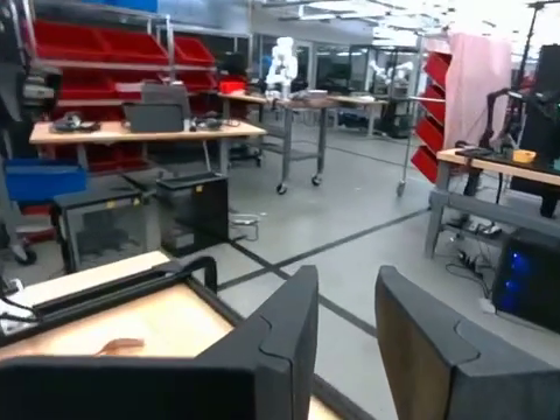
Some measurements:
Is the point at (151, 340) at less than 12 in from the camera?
No

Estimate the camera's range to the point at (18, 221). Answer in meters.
Approximately 2.588 m

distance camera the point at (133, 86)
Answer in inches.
Approximately 142.0 in

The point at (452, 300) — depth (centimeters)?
Approximately 240.9 cm

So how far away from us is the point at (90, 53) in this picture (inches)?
Approximately 135.0 in

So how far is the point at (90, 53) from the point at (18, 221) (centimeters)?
Approximately 168.0 cm

